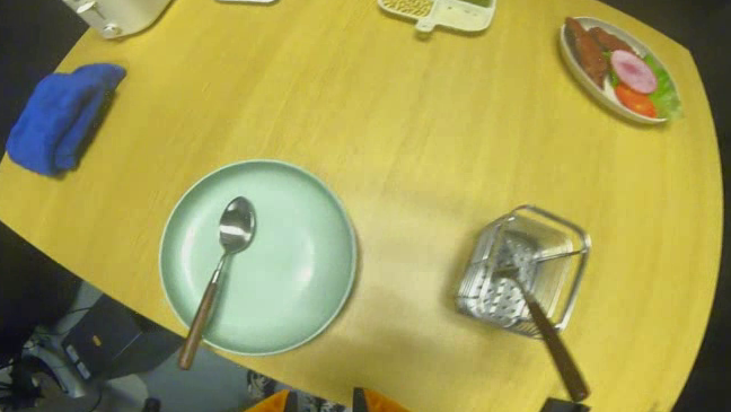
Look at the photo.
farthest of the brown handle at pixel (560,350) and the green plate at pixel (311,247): green plate
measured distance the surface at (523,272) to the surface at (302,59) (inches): 15.1
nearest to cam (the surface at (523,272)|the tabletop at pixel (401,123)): surface at (523,272)
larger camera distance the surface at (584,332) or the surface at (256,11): surface at (256,11)
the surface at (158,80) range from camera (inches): 17.5
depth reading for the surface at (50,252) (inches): 14.8
